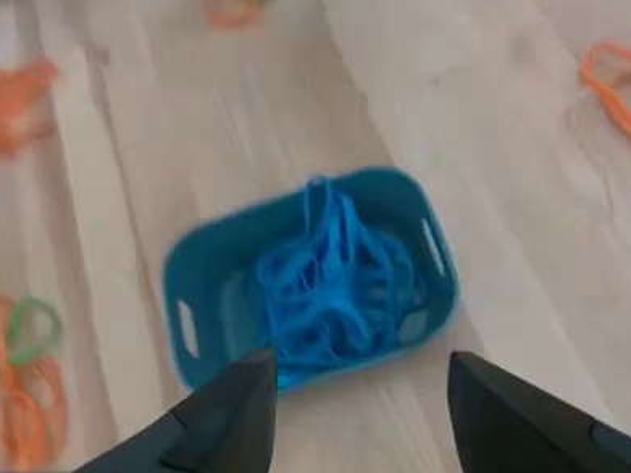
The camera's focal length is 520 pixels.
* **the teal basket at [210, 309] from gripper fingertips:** 9.4 inches
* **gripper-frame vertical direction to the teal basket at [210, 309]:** down
